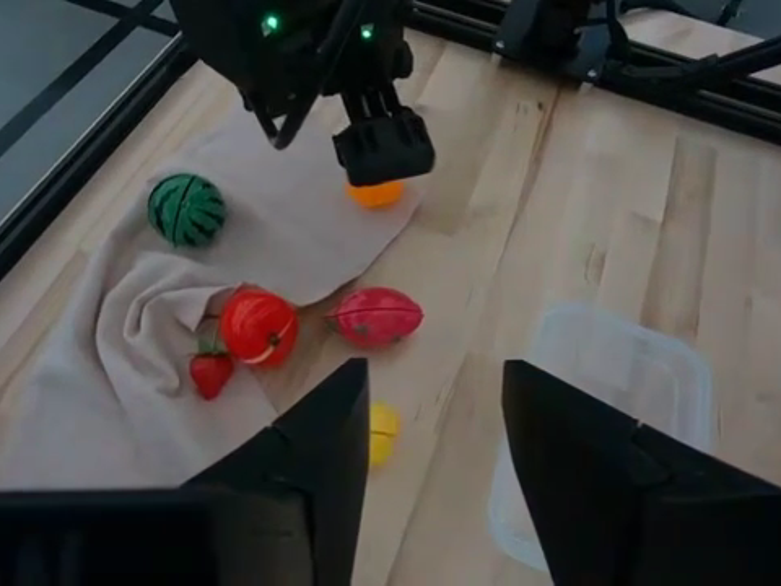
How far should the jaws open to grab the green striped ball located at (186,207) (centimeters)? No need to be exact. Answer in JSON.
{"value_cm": 6}
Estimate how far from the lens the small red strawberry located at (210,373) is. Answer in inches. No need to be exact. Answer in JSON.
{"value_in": 16}
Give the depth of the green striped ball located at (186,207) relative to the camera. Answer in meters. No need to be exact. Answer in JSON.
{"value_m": 0.43}
